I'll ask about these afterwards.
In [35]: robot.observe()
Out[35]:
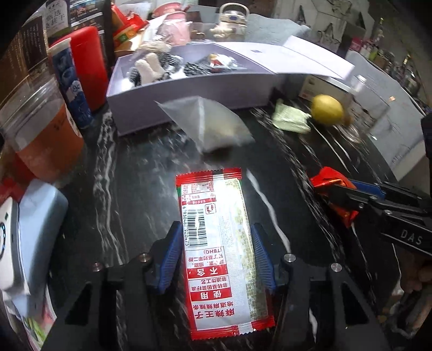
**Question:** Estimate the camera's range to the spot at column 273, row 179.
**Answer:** 6.4 inches

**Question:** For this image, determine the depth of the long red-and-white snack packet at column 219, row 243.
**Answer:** 4.3 inches

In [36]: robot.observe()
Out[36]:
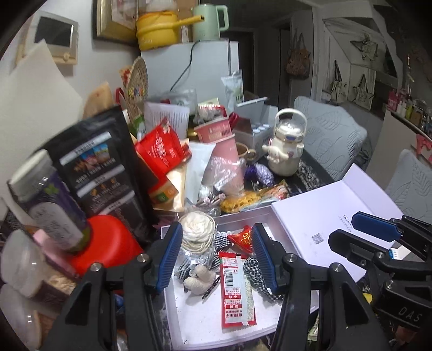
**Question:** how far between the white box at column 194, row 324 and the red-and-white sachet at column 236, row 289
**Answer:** 3.8 inches

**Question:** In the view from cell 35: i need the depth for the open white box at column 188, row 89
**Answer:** 6.7 inches

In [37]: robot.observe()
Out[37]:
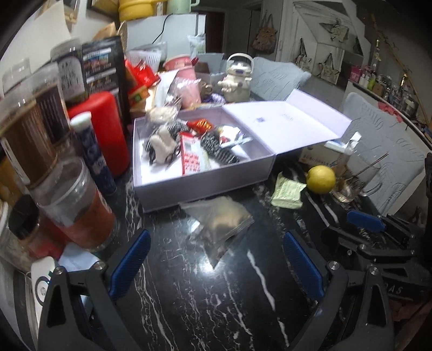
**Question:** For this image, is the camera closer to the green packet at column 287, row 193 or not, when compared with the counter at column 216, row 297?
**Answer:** No

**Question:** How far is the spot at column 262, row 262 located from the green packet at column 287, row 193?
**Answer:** 5.1 inches

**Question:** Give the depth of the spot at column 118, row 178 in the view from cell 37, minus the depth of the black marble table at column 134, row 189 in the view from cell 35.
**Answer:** 5.5 inches

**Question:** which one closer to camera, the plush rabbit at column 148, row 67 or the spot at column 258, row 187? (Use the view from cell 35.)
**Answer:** The spot at column 258, row 187

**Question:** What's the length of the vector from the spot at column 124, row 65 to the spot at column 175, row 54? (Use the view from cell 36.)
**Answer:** 10.4 inches

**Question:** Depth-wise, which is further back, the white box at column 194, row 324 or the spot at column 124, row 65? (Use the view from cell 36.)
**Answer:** The spot at column 124, row 65

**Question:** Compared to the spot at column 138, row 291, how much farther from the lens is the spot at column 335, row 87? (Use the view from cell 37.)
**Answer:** 51.2 inches

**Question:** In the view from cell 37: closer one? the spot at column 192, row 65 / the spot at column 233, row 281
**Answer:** The spot at column 233, row 281

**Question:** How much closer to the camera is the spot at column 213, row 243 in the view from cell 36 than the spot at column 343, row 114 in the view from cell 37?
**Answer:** 9.4 inches

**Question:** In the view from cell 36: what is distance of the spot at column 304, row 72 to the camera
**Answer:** 58.3 inches

